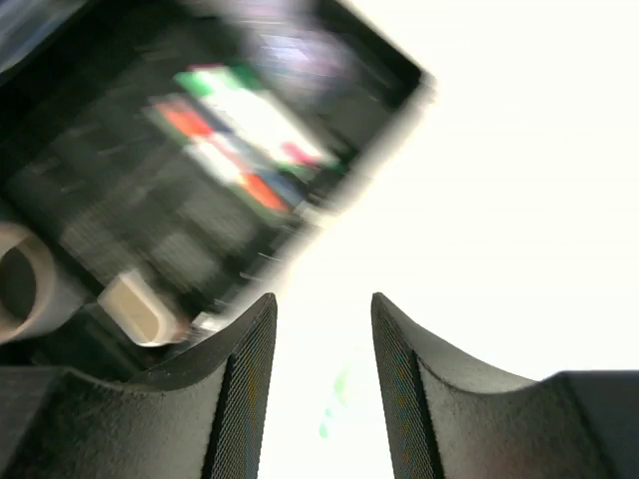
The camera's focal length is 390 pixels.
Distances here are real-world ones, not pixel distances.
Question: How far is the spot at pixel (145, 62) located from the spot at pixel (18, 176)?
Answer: 0.145 m

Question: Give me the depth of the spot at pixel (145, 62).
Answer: 0.335 m

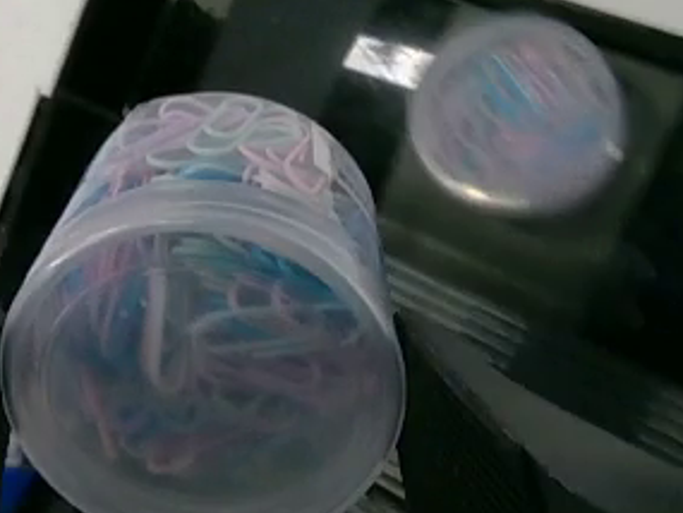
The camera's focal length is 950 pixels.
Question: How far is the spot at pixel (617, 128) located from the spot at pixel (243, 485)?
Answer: 0.168 m

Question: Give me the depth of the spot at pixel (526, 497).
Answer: 0.092 m

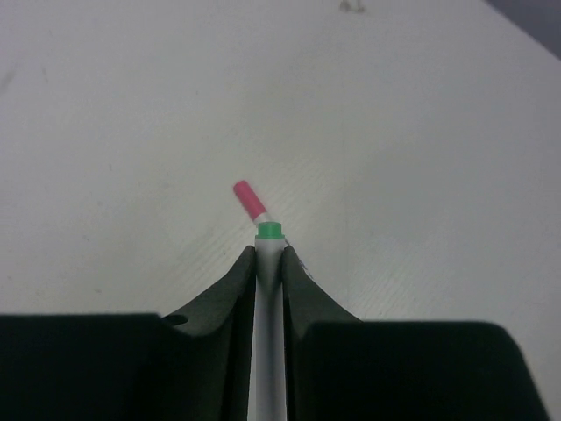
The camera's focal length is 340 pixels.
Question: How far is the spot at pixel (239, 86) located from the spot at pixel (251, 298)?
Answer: 0.214 m

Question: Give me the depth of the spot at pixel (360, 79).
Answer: 0.292 m

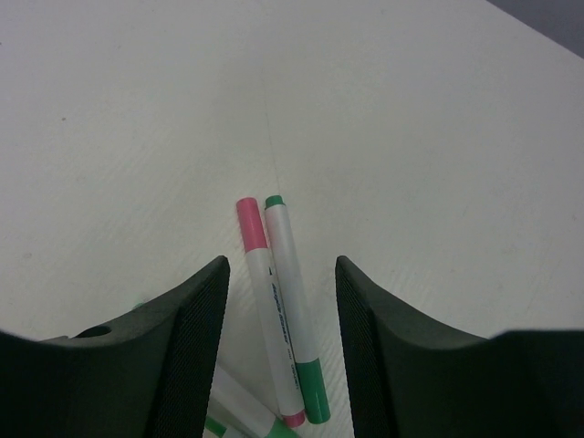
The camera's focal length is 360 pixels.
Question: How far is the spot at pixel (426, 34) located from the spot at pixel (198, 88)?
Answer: 0.167 m

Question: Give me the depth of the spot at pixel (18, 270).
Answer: 0.184 m

